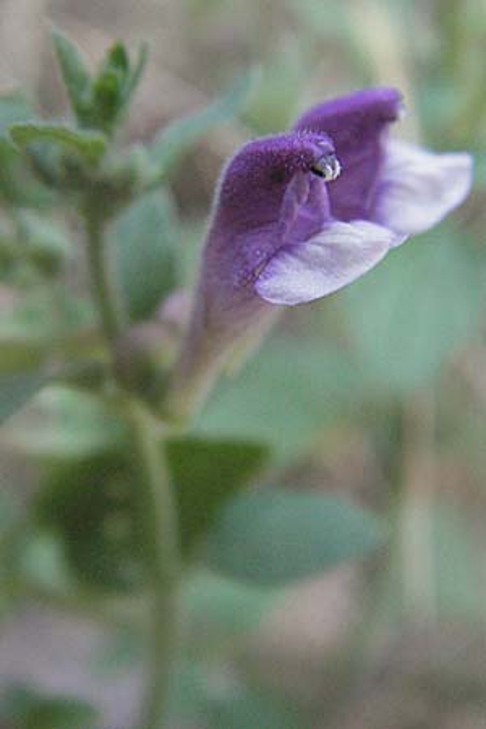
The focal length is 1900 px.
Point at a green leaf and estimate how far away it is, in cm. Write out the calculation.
Pixel: (110, 490)
Edges: (39, 490), (260, 467)
Apparent size = sqrt((260 - 39)^2 + (490 - 467)^2) = 222 px
True size ≈ 1.4 cm
Depth = focal length * true size / apparent size = 1900 * 1.4 / 222 = 12.0 cm
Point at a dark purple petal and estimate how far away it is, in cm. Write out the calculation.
Pixel: (245, 248)
Edges: (174, 410), (303, 135)
Apparent size = sqrt((303 - 174)^2 + (410 - 135)^2) = 304 px
True size ≈ 1.5 cm
Depth = focal length * true size / apparent size = 1900 * 1.5 / 304 = 9.4 cm
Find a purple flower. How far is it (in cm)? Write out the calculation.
Pixel: (310, 221)
Edges: (174, 389), (400, 107)
Apparent size = sqrt((400 - 174)^2 + (389 - 107)^2) = 361 px
True size ≈ 1.9 cm
Depth = focal length * true size / apparent size = 1900 * 1.9 / 361 = 10.0 cm
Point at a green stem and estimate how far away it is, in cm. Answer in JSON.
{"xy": [102, 279], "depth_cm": 10.3}
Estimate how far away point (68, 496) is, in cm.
12.2
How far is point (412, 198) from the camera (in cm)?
10.3
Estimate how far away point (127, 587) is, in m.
0.124
